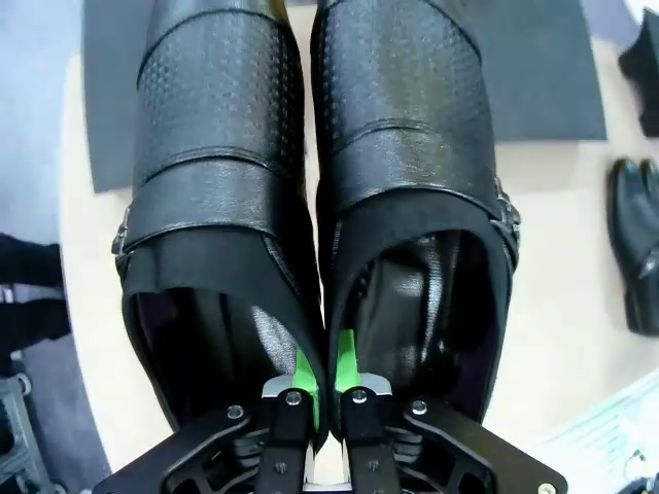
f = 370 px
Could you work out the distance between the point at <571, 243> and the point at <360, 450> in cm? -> Roughly 47.7 centimetres in a straight line.
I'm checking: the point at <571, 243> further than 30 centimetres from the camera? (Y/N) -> Y.
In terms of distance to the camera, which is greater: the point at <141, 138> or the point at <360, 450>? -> The point at <141, 138> sits farther back.
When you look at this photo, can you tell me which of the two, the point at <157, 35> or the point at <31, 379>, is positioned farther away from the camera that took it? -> The point at <31, 379> is deeper.
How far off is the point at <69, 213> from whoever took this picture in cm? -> That's 35.8 centimetres.
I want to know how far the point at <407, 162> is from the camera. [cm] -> About 11.2 centimetres.
